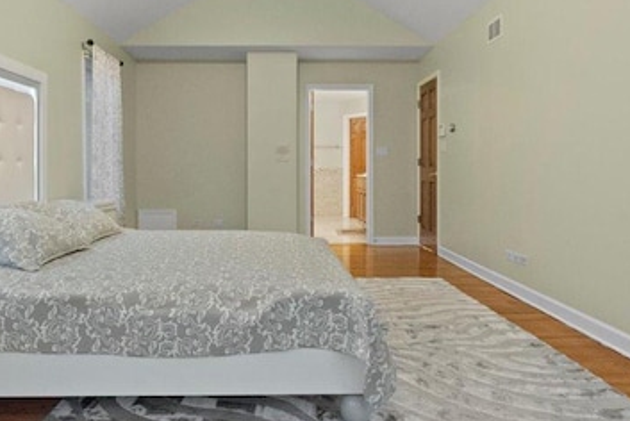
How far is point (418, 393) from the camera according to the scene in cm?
201

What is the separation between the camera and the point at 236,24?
497 cm

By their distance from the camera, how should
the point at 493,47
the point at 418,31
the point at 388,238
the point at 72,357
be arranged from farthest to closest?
the point at 388,238
the point at 418,31
the point at 493,47
the point at 72,357

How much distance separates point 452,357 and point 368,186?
386cm

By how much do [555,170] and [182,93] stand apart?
14.0ft

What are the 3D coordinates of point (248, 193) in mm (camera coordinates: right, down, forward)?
(-796, -217, 5466)

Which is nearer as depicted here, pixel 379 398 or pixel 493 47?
pixel 379 398

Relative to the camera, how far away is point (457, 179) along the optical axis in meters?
4.70

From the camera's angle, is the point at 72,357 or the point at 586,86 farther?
the point at 586,86

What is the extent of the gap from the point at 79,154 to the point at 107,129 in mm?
616

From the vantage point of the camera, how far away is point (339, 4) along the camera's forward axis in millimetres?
5054

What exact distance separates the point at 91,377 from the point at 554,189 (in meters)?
2.81

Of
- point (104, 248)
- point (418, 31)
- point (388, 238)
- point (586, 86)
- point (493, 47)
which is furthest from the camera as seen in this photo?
point (388, 238)

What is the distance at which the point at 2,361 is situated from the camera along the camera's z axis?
5.24 feet

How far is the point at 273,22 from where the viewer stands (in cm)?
502

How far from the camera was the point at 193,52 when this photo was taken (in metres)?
5.22

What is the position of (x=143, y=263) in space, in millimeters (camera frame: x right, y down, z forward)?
(-738, 218, 1977)

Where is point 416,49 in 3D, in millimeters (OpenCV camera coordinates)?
(1131, -1852, 5321)

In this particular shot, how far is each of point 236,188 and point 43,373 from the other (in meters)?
4.31

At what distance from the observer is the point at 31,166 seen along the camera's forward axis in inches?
112

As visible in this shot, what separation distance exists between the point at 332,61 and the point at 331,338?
476 centimetres

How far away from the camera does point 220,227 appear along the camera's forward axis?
5.77m

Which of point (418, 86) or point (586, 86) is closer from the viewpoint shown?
point (586, 86)
